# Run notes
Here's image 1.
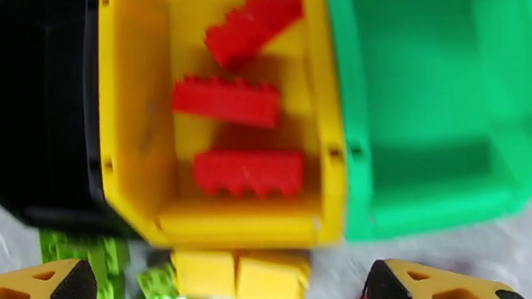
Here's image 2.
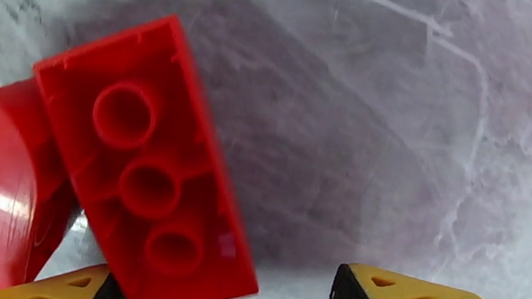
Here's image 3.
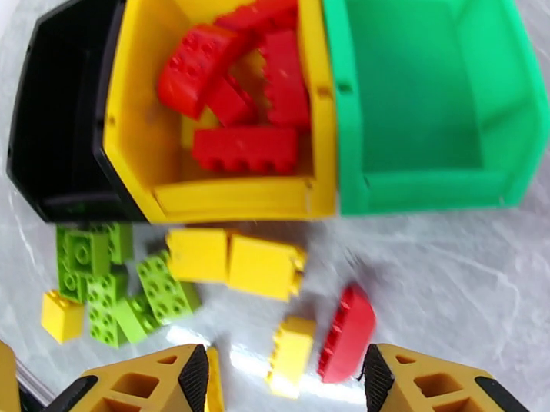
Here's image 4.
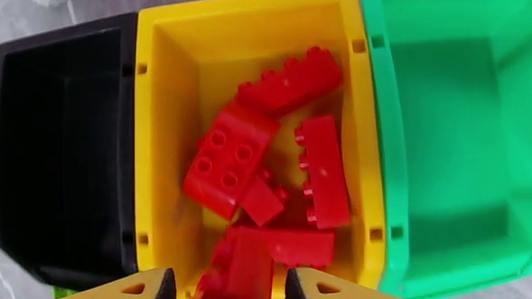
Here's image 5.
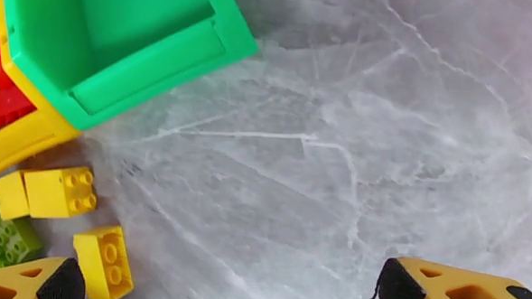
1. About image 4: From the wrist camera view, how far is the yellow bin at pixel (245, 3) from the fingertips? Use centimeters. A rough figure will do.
That's about 14 cm.
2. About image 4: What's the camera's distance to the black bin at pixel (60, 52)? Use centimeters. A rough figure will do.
Close to 24 cm.
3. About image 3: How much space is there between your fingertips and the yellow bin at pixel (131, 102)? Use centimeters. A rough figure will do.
Estimated at 16 cm.
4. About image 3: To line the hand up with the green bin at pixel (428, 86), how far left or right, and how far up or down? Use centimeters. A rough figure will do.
I'd say 10 cm to the right and 6 cm up.
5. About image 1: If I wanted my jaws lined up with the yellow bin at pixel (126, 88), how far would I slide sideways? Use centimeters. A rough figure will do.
It comes to 6 cm to the left.
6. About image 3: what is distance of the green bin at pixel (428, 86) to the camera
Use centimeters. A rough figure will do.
The camera is 20 cm from the green bin at pixel (428, 86).
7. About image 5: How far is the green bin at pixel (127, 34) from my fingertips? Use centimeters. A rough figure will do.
It measures 20 cm.
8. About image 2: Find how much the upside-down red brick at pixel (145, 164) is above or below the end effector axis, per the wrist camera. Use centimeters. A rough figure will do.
Moving 4 cm up aligns it.
